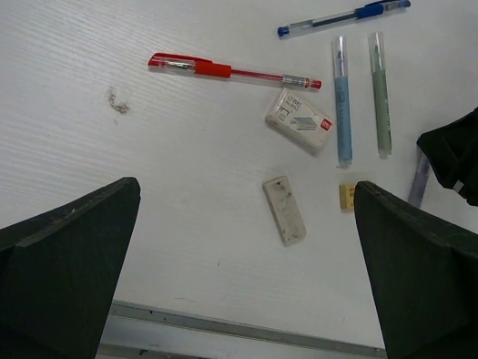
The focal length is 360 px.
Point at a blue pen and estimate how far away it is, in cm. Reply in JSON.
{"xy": [385, 5], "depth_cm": 34.7}
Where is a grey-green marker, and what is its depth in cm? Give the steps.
Position in the image: (375, 39)
Opposite edges: (375, 33), (386, 155)
Size in pixels = sqrt((386 - 375)**2 + (155 - 33)**2) = 122 px
Physical size ~ 12.0 cm
Depth = focal length * physical size / size in pixels = 360 * 12.0 / 122 = 35.4 cm
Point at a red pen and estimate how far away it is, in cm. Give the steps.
Position in the image: (183, 63)
Opposite edges: (150, 59), (320, 82)
Size in pixels = sqrt((320 - 150)**2 + (82 - 59)**2) = 172 px
Physical size ~ 14.6 cm
Depth = focal length * physical size / size in pixels = 360 * 14.6 / 172 = 30.6 cm
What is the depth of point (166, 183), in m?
0.278
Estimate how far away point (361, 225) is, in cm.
13.9
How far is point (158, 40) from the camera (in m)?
0.286
